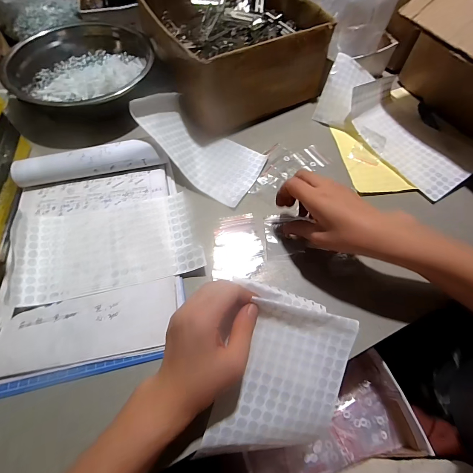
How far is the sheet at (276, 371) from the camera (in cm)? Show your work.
Endpoints: (243, 278), (205, 455)
Physical size ~ 19.3 cm
Apparent size = sqrt((243 - 205)**2 + (455 - 278)**2) = 181 px
Focal length ~ 270 px
Depth = focal length * physical size / apparent size = 270 * 19.3 / 181 = 28.8 cm
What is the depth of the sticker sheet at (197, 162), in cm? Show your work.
Endpoints: (130, 102), (252, 186)
Physical size ~ 23.6 cm
Apparent size = sqrt((252 - 130)**2 + (186 - 102)**2) = 148 px
Depth = focal length * physical size / apparent size = 270 * 23.6 / 148 = 43.1 cm
